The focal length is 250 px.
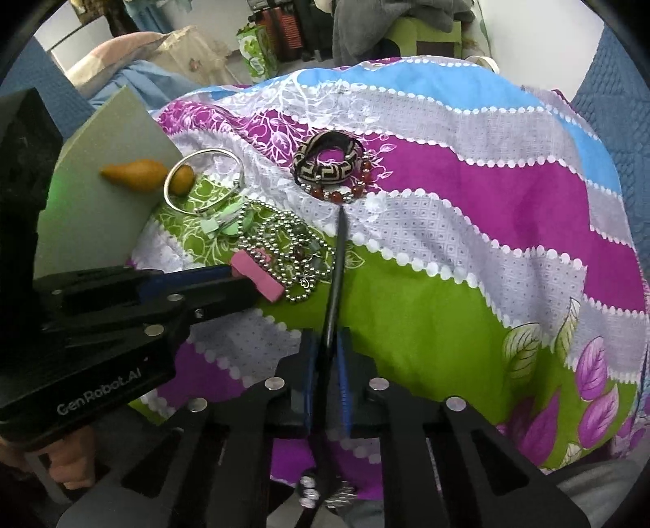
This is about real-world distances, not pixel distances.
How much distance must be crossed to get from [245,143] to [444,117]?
0.540ft

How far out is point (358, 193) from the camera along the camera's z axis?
15.4 centimetres

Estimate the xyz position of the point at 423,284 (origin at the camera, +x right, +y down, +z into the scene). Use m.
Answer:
(0.052, 0.007, 0.120)

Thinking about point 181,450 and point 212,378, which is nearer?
point 181,450

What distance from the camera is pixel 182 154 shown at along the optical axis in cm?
20.7

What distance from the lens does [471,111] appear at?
0.151 metres

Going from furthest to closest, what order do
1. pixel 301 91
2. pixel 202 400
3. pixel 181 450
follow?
1. pixel 301 91
2. pixel 202 400
3. pixel 181 450

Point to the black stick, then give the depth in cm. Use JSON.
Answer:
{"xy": [336, 264], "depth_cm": 13.1}

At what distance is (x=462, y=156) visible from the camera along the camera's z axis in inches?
6.03

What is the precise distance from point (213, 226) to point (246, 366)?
9.2 centimetres

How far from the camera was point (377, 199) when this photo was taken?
149 mm

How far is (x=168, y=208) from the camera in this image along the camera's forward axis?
176 mm

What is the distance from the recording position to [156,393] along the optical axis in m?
0.115

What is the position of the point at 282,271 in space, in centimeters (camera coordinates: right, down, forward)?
(-2.3, 0.0, 14.0)

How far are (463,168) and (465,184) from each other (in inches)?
0.66

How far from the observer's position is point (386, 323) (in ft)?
0.392

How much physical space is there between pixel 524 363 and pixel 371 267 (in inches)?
4.14

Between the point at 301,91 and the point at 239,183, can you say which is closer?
the point at 239,183

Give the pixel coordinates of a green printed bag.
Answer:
(255, 56)
